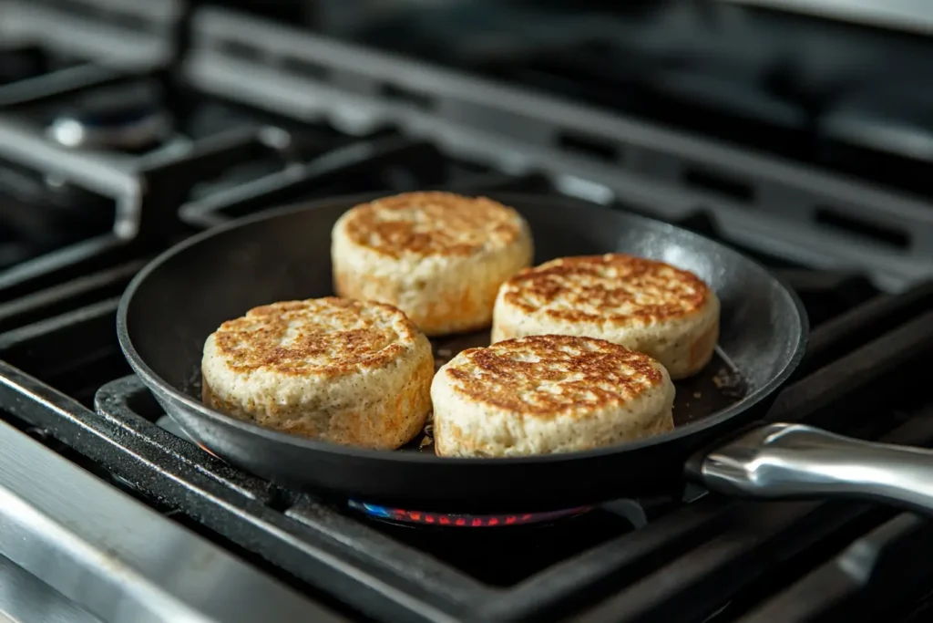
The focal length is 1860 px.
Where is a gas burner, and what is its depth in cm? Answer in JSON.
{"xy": [461, 518], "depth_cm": 67.8}
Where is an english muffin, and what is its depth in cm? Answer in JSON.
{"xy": [548, 397], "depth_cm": 67.7}
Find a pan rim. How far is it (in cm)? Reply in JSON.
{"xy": [434, 459], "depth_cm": 62.8}
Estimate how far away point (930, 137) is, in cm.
91.5
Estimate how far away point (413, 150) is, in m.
1.007
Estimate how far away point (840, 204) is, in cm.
91.6
